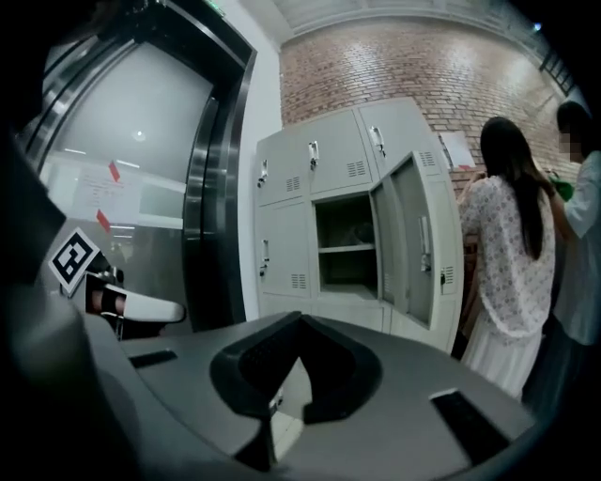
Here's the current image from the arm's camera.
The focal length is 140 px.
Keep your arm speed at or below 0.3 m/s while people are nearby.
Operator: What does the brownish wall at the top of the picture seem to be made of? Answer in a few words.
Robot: Brick
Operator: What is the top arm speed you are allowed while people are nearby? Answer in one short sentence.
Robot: The top arm speed allowed is 0.3 m/s.
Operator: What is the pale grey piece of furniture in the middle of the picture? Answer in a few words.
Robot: A set of lockers
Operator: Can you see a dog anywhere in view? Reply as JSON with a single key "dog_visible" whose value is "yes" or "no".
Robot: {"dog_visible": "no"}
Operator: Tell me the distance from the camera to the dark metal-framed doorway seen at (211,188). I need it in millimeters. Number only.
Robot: 619
